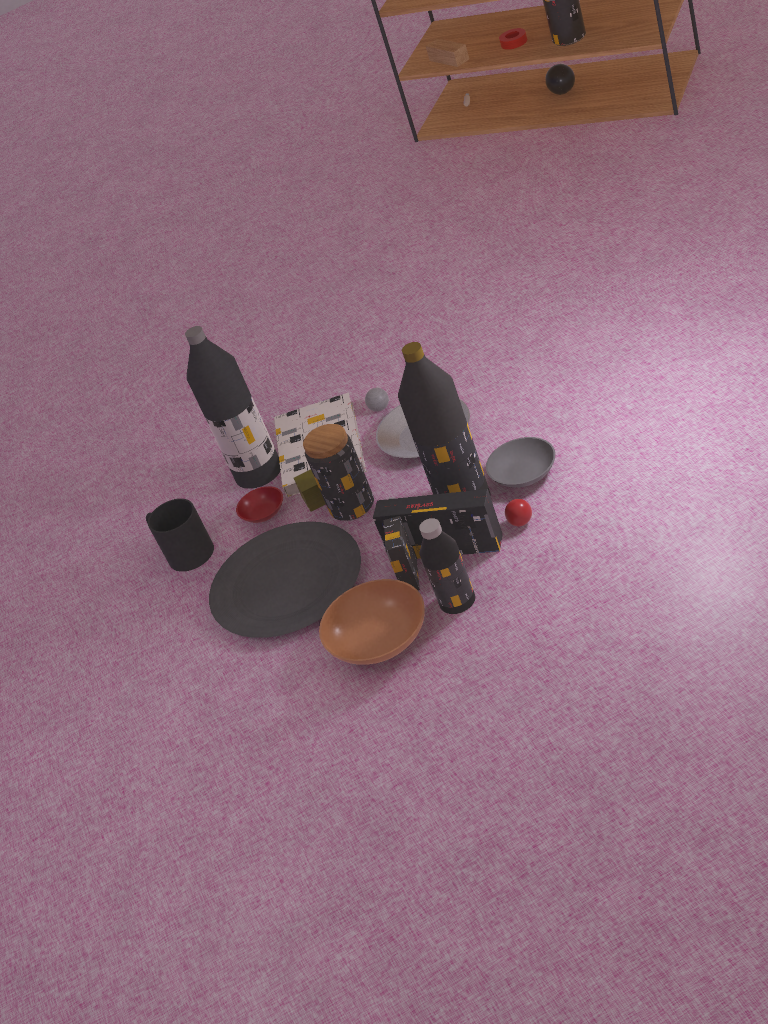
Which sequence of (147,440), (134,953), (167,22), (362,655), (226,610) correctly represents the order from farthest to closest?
(167,22) > (147,440) > (226,610) > (362,655) > (134,953)

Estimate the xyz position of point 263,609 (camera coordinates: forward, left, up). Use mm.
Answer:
(2275, 190, -154)

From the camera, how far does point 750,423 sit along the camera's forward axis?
2.268 meters

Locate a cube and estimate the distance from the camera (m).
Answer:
(309, 490), 2.402 m

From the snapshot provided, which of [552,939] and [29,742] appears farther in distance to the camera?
[29,742]

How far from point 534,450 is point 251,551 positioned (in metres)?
0.494

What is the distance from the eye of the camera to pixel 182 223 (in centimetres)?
335.8

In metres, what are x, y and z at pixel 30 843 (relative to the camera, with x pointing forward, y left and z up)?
(2.059, 0.506, -0.474)

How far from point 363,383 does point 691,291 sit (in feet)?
2.016

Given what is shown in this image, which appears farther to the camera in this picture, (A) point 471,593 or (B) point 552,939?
(A) point 471,593

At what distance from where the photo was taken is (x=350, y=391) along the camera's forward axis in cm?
265.5

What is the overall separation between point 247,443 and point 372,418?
0.805 feet

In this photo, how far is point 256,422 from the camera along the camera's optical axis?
246.0 cm

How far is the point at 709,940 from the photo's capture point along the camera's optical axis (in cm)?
164.2

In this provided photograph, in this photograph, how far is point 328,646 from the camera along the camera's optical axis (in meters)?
2.131

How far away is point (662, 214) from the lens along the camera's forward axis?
2786 millimetres

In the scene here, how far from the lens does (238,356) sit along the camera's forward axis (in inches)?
112.50

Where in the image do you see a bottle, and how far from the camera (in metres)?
(445, 569), 2.088 metres

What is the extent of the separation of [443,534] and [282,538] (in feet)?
1.294
